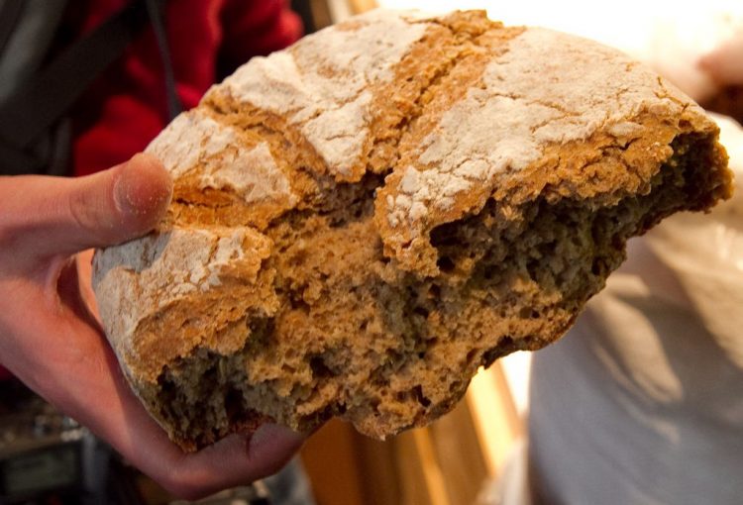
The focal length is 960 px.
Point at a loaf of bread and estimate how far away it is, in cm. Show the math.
Pixel: (391, 219)
Opposite edges: (109, 338), (684, 95)
Apparent size = √((684 - 109)² + (338 - 95)²) = 624 px
True size ≈ 21.0 cm
Depth = focal length × true size / apparent size = 960 × 21.0 / 624 = 32.3 cm
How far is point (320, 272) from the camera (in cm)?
33.1
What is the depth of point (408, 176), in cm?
31.4
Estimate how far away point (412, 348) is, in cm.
32.7
